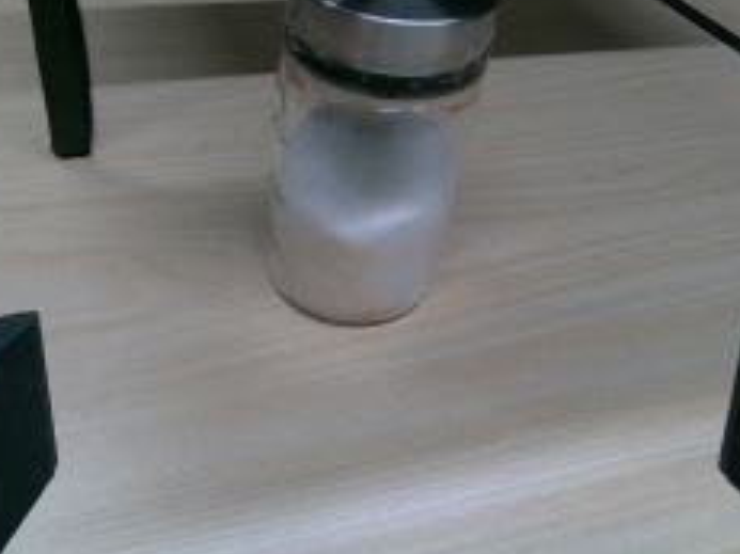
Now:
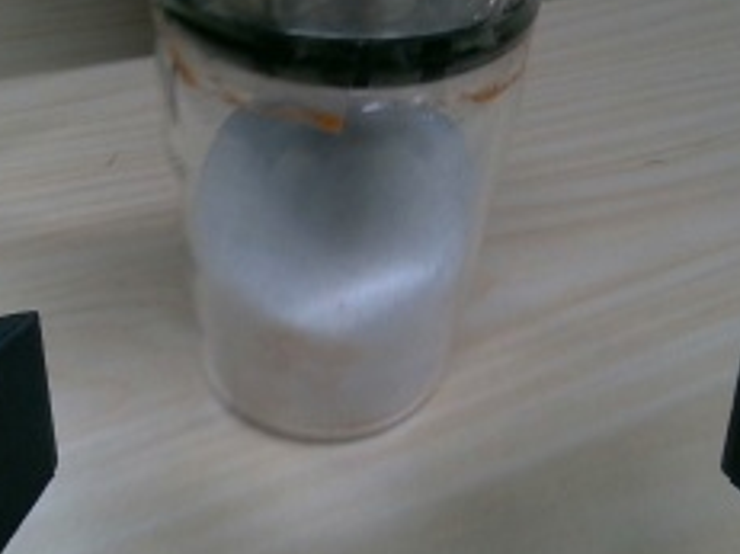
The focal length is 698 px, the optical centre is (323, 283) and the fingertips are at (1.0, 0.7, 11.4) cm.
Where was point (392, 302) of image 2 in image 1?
[398, 227]
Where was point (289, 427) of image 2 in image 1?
[326, 312]
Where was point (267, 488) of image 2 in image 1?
[309, 348]
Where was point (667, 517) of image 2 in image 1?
[567, 386]
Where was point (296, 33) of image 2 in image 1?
[362, 70]
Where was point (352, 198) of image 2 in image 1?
[379, 163]
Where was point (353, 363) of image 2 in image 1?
[372, 264]
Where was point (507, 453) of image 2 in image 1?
[465, 342]
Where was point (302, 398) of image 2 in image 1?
[337, 289]
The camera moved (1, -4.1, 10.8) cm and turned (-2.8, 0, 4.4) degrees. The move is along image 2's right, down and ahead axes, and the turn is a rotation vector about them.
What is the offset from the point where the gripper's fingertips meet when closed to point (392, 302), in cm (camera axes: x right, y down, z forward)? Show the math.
In image 1: (398, 227)
Lens distortion: small
Without the rotation = (398, 227) rotated by (2.8, 0, -4.4) degrees = (393, 187)
Shift in y = 187 - 302 = -115 px
Pixels from centre = 187 - 283 = -96 px
Depth = (focal length × move down - pixels from centre × move ahead) / shift = (698 × (-4.1) - (-96) × 10.8) / (-115) = (-2861.8 - (-1036.8)) / (-115) = -1825 / (-115) = 15.9 cm
Right of the camera = (x - centre x) × depth / focal length = (392 - 323) × 15.9 / 698 = 1.6 cm
Down from the camera = (y - centre y) × depth / focal length = (302 - 283) × 15.9 / 698 = 0.4 cm
From the fingertips = (right, down, depth) - fingertips = (1.6, 0.4, 15.9) - (1.0, 0.7, 11.4) = (0.6, -0.3, 4.5) cm
Between the fingers? no
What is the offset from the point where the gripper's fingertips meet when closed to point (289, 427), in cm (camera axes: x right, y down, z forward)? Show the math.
In image 1: (326, 312)
Lens distortion: small
Without the rotation = (326, 312) rotated by (2.8, 0, -4.4) degrees = (327, 278)
Shift in y = 278 - 427 = -149 px
Pixels from centre = 278 - 283 = -5 px
Depth = (focal length × move down - pixels from centre × move ahead) / shift = (698 × (-4.1) - (-5) × 10.8) / (-149) = (-2861.8 - (-54)) / (-149) = -2807.8 / (-149) = 18.8 cm
Right of the camera = (x - centre x) × depth / focal length = (289 - 323) × 18.8 / 698 = -0.9 cm
Down from the camera = (y - centre y) × depth / focal length = (427 - 283) × 18.8 / 698 = 3.9 cm
From the fingertips = (right, down, depth) - fingertips = (-0.9, 3.9, 18.8) - (1.0, 0.7, 11.4) = (-1.9, 3.2, 7.4) cm
Between the fingers? no
